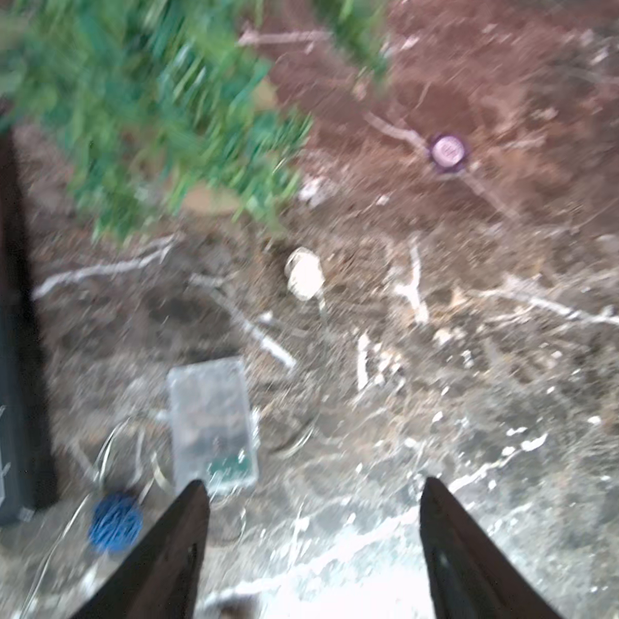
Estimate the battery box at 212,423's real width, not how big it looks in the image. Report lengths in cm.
5.6 cm.
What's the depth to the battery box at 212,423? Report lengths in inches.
9.2 in.
